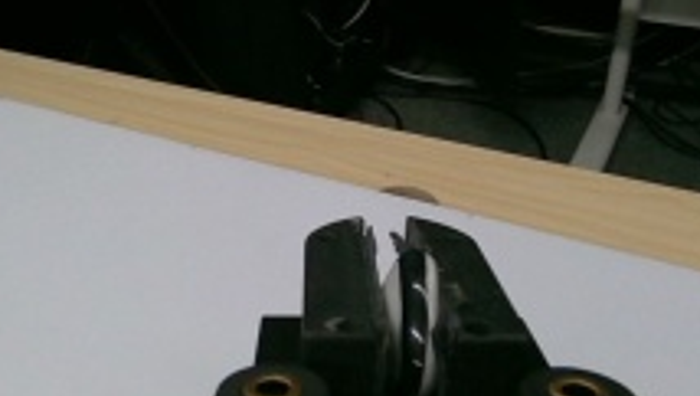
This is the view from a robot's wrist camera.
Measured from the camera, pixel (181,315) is 363 millimetres away.
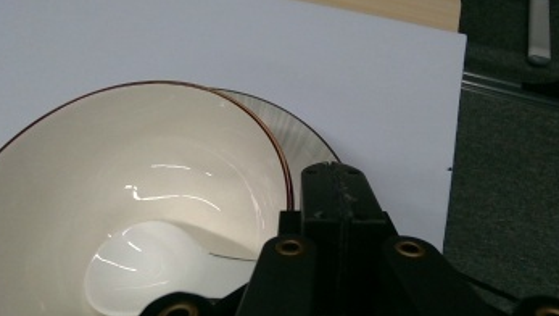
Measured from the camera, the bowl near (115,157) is 165 millimetres away.
